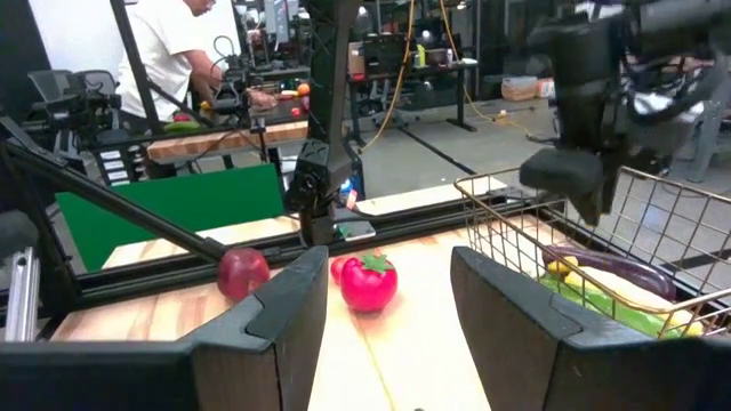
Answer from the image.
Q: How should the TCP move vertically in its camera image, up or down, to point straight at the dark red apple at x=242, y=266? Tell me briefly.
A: Down, as the camera sees it.
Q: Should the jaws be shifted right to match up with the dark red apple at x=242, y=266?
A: No
